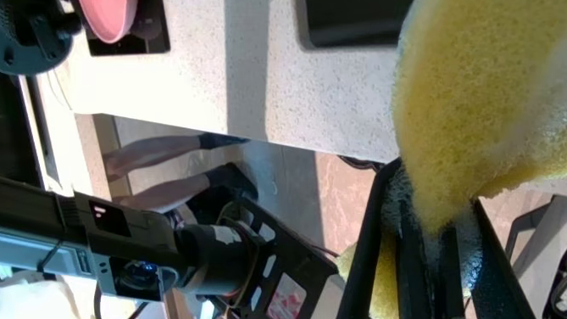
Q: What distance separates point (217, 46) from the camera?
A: 682 mm
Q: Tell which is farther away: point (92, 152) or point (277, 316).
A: point (92, 152)
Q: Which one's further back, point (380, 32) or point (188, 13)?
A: point (188, 13)
